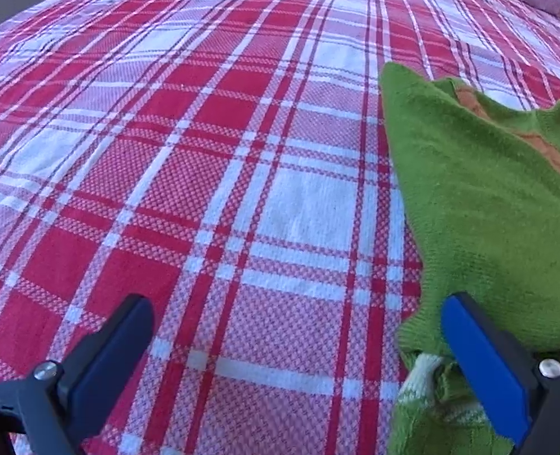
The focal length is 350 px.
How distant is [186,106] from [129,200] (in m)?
0.081

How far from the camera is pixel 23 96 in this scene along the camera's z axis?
21.6cm

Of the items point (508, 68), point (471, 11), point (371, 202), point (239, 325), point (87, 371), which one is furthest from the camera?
point (471, 11)

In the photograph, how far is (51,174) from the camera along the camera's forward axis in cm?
16.4

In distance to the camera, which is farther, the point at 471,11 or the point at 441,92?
the point at 471,11

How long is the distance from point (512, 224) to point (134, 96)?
0.784 ft

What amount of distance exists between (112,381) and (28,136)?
0.192 metres

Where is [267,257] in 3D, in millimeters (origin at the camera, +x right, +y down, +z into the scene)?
(-5, 12, 143)

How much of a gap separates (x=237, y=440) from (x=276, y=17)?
0.352 m

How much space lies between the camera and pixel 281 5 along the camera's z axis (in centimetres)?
33.0

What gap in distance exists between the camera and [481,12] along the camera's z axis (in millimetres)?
463

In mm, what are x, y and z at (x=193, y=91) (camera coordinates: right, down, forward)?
(-59, -90, 216)

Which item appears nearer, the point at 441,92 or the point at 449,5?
the point at 441,92

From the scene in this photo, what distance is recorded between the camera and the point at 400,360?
0.387ft

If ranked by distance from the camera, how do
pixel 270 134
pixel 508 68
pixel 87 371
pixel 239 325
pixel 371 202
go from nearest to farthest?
pixel 87 371
pixel 239 325
pixel 371 202
pixel 270 134
pixel 508 68

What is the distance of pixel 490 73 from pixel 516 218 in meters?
0.238

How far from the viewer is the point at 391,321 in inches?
5.03

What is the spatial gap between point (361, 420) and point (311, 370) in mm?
26

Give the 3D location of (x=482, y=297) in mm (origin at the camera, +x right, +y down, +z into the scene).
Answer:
(74, 28, 111)

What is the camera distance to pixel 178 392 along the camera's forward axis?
10.6 centimetres

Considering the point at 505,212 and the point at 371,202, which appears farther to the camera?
the point at 371,202

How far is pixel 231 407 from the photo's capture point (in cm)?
10.4

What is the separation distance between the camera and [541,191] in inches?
5.79
